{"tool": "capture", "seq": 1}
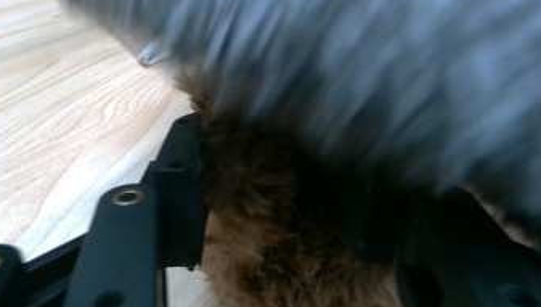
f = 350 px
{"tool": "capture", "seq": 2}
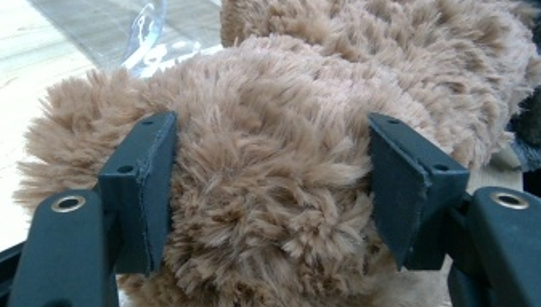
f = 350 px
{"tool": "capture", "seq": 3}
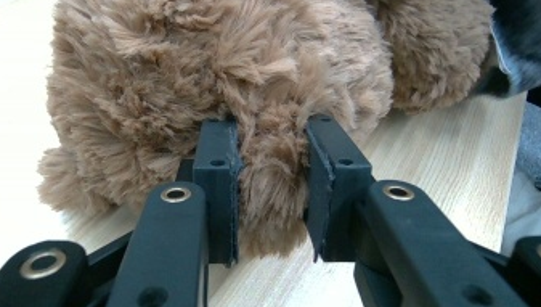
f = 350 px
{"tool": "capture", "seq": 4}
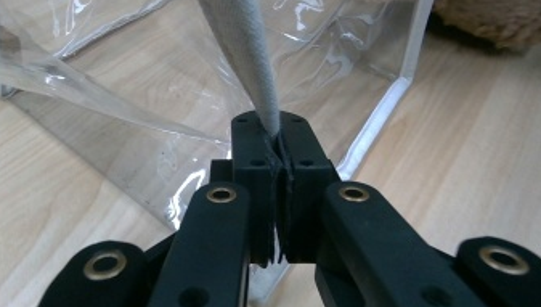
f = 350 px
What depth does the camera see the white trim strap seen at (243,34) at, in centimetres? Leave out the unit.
8.6
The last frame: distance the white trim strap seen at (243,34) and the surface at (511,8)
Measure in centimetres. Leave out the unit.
26.7
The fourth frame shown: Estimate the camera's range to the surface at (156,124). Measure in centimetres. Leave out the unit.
23.5
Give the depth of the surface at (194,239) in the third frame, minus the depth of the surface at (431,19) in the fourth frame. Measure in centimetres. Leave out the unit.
-27.0
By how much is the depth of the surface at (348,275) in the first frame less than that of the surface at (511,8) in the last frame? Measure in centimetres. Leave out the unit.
16.0
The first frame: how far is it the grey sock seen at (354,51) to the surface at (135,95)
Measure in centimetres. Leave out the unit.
21.4
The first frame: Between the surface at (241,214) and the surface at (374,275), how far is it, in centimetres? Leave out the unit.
4.3
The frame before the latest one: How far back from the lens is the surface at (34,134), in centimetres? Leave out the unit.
18.3
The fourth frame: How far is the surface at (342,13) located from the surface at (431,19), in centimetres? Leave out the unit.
8.6
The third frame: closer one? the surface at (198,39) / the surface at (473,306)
surface at (473,306)
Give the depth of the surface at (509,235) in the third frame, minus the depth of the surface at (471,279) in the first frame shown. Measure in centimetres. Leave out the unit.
21.6
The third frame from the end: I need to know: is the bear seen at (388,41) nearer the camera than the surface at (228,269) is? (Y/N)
N
